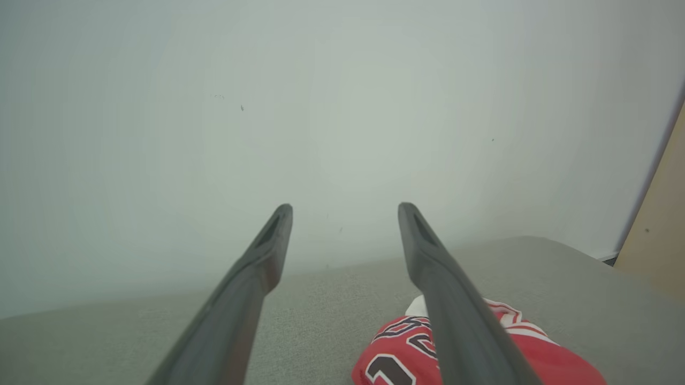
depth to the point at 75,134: 36.5 cm
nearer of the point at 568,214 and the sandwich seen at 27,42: Not found
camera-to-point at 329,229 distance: 56.1 cm
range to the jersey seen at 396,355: 19.7 cm
